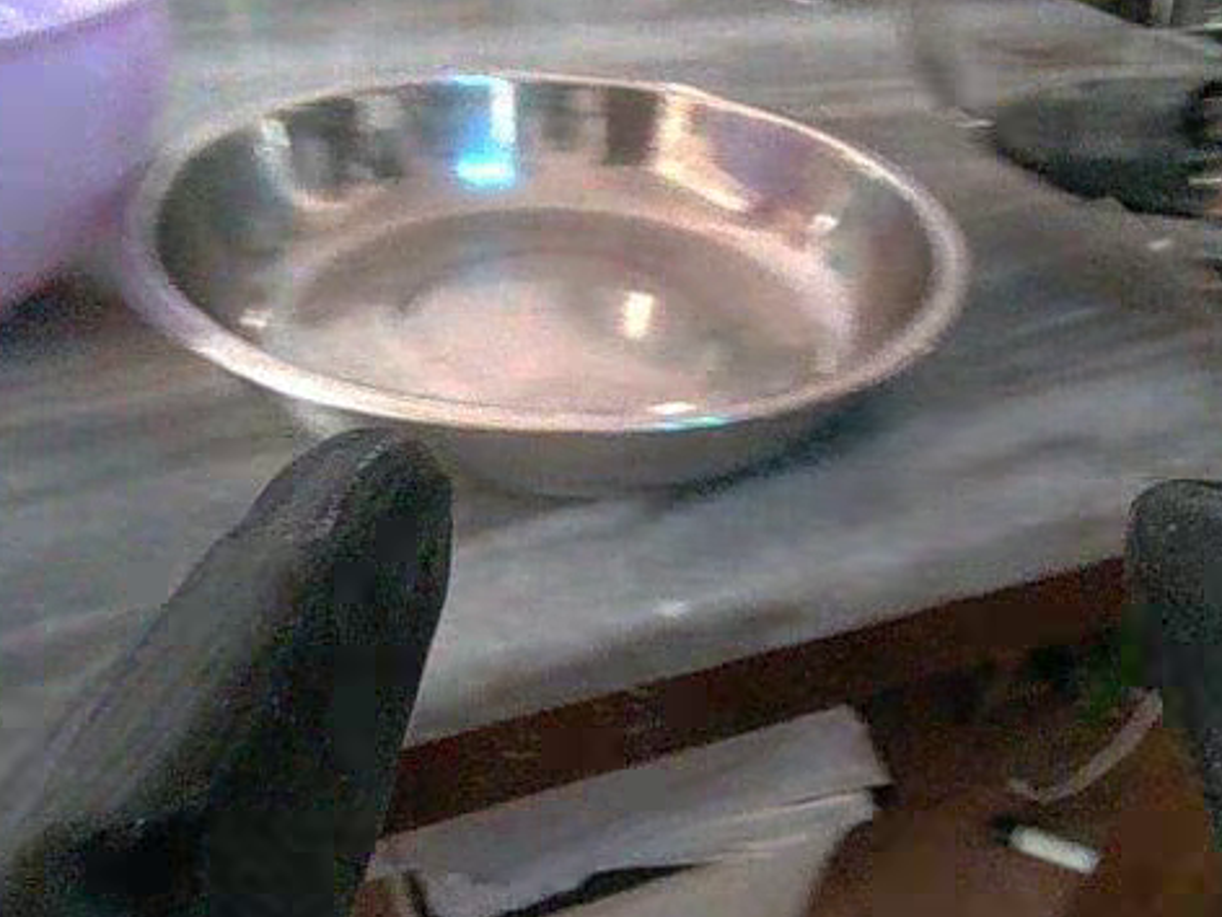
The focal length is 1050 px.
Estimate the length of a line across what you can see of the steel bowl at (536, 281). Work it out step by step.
Real span ≈ 15.0 cm
Endpoints: (119, 246), (955, 318)
Apparent span = √((955 - 119)² + (318 - 246)²) = 839 px
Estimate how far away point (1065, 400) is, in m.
0.23
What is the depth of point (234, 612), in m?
0.07
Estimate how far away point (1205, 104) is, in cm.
21.9
